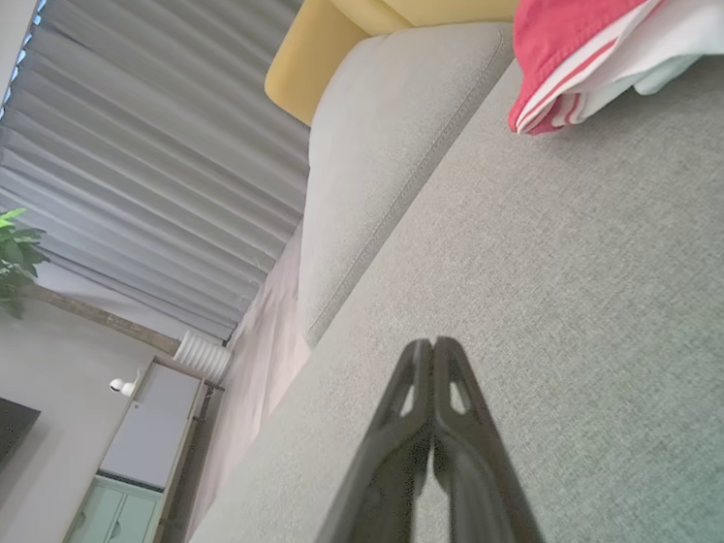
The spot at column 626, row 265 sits 17 cm from the camera.
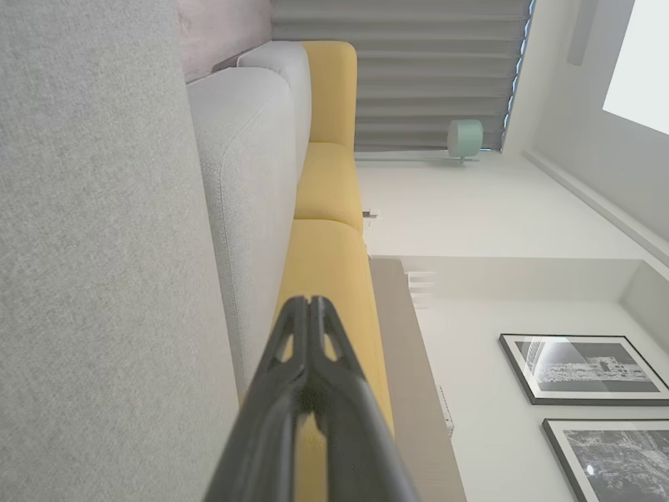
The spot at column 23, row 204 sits 16 cm from the camera.
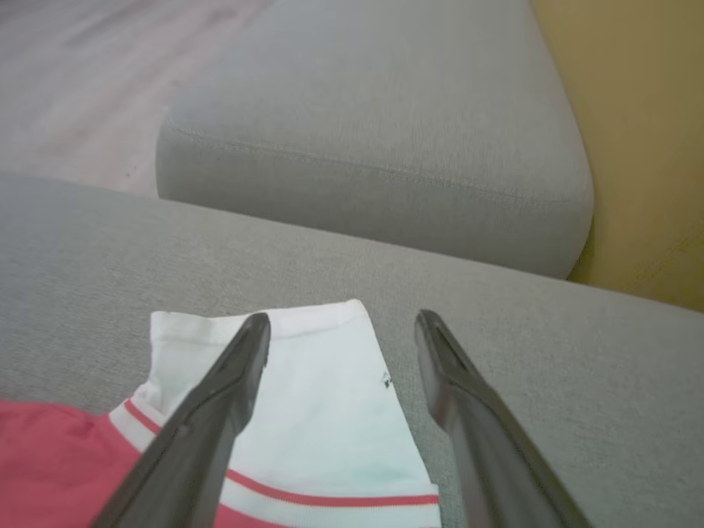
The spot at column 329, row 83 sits 47 cm from the camera.
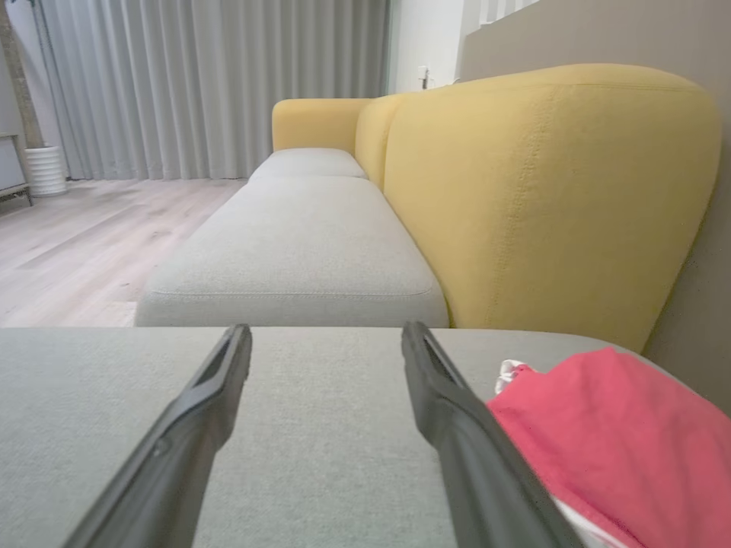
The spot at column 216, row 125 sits 344 cm from the camera.
